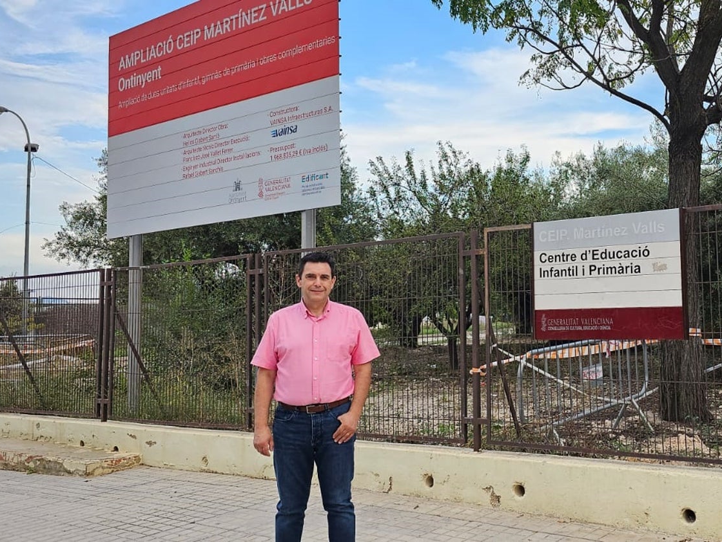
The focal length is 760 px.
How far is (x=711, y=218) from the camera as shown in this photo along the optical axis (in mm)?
6378

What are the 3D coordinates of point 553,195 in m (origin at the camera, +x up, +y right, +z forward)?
(2.19, 5.56, 21.91)

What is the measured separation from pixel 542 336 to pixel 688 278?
4.30ft

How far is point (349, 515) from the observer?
4.32 meters

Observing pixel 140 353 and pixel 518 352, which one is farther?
pixel 140 353

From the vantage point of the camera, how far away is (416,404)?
7.45 metres

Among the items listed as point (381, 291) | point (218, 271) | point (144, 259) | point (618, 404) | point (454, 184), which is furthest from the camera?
point (144, 259)

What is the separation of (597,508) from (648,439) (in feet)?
2.32

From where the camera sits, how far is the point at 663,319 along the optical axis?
609 centimetres

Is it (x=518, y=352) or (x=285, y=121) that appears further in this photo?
(x=285, y=121)

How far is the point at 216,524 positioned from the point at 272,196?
15.6ft

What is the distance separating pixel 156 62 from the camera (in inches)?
485

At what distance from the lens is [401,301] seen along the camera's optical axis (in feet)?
24.6

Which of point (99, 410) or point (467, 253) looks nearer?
point (467, 253)

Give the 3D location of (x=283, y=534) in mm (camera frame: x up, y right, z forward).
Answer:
(-1506, -444, 4337)

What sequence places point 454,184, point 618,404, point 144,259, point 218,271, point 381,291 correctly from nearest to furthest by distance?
point 618,404 < point 381,291 < point 218,271 < point 454,184 < point 144,259

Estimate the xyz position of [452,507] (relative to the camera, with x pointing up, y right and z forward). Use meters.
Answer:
(-2.11, 0.82, 6.77)

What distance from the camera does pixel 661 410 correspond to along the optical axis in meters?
6.21

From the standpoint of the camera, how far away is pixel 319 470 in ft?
14.3

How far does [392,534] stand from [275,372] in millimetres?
2273

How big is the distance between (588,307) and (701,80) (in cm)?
609

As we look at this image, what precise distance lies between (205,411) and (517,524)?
175 inches

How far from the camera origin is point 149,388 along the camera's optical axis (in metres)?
9.86
